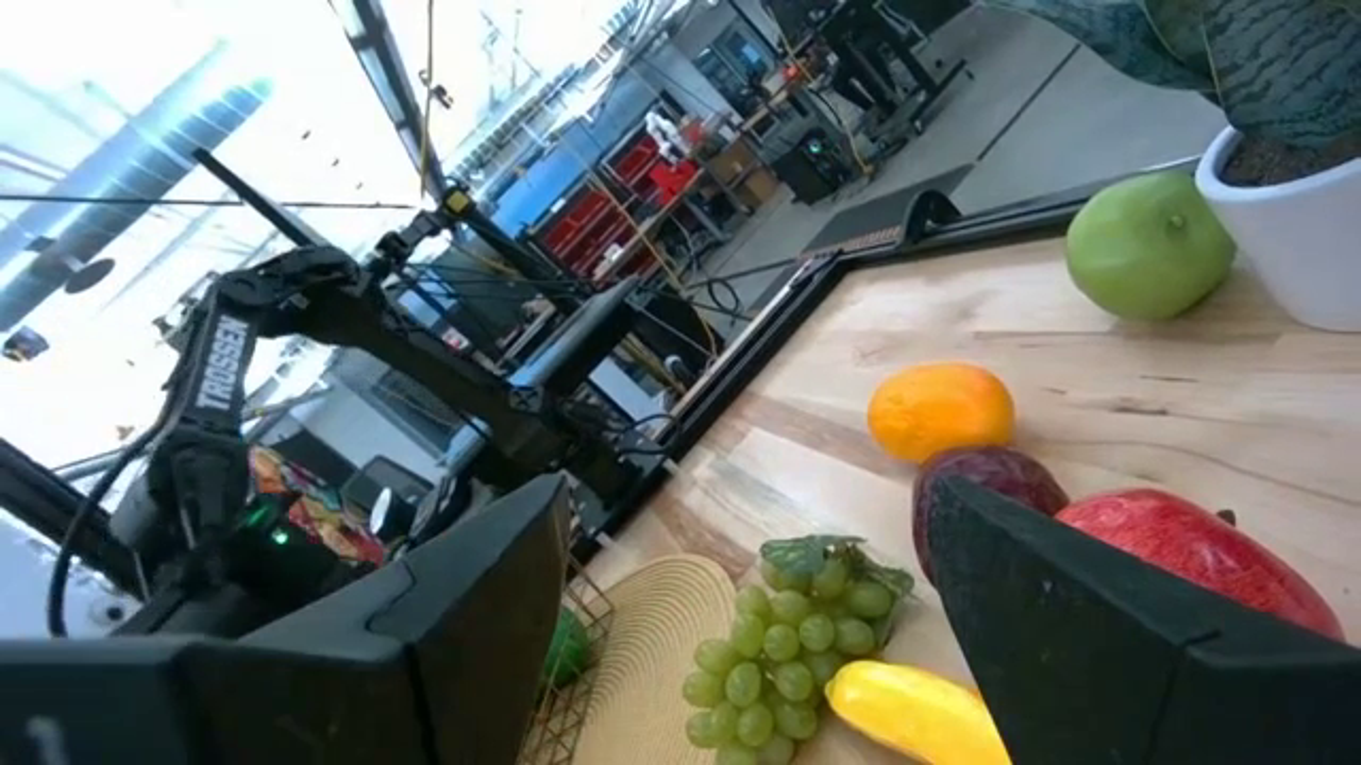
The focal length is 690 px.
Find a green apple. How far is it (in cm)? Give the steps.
Pixel: (1151, 245)
Edge pixels: (1106, 187), (1184, 309)
Apparent span = √((1184 − 1106)² + (309 − 187)²) = 145 px
Actual span ≈ 7.2 cm
Distance from the camera = focal length × actual span ÷ apparent span = 690 × 7.2 ÷ 145 = 34.3 cm
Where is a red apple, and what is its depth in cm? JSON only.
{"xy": [1145, 521], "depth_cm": 19.5}
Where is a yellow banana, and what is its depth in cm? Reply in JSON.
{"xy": [923, 715], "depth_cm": 25.3}
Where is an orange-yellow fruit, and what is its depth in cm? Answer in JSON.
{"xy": [943, 406], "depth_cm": 37.0}
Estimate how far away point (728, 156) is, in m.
5.041
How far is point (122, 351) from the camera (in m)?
3.418
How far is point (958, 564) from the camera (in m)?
0.095
